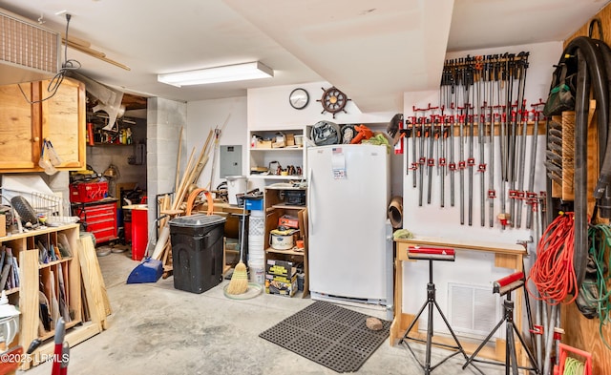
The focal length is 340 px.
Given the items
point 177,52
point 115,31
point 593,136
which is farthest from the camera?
point 177,52

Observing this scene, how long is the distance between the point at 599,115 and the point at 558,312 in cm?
139

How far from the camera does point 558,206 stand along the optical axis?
8.46ft

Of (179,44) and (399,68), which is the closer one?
(399,68)

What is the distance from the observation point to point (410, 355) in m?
2.74

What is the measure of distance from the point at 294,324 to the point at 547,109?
8.92 ft

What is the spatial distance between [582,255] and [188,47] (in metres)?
3.34

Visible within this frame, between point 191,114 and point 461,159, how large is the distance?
4.36 metres

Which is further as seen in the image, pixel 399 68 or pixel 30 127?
pixel 30 127

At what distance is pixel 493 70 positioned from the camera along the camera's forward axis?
2.80 meters

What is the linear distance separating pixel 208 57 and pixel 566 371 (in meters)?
3.76

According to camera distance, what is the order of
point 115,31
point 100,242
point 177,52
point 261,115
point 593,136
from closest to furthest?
point 593,136, point 115,31, point 177,52, point 261,115, point 100,242

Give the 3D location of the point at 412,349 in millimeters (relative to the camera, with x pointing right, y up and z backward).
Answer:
(884, -1335, -2822)

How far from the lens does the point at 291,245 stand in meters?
4.10

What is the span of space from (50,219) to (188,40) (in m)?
2.02

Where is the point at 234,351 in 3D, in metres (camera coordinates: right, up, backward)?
(-0.58, -1.34, -2.79)

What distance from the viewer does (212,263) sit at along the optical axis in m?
4.18

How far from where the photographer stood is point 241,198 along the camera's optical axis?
4527 mm

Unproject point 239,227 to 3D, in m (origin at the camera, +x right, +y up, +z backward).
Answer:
(-0.92, -0.56, -4.76)

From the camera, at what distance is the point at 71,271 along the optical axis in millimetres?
3102

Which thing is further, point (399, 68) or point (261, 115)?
point (261, 115)

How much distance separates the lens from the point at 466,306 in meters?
2.88

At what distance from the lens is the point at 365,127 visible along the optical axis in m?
3.94
